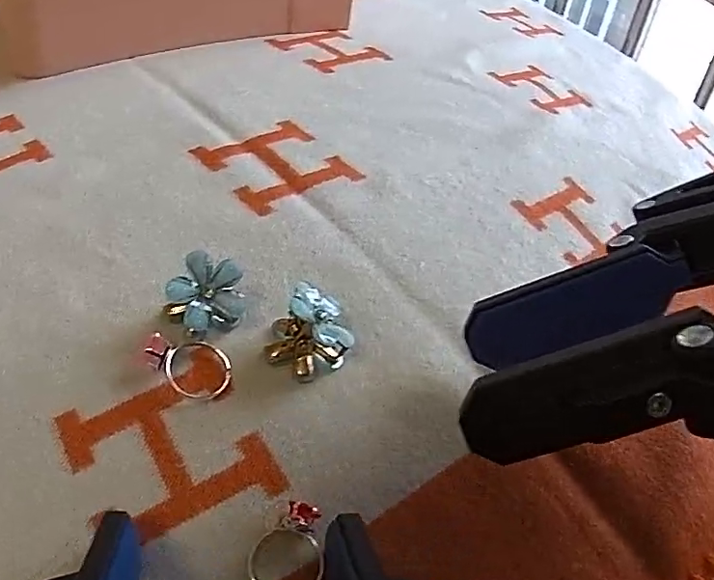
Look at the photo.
range to the blanket near (35, 269):
16.0 cm
depth reading for point (178, 97):
23.5 cm
point (279, 467) depth (from camera):
13.4 cm
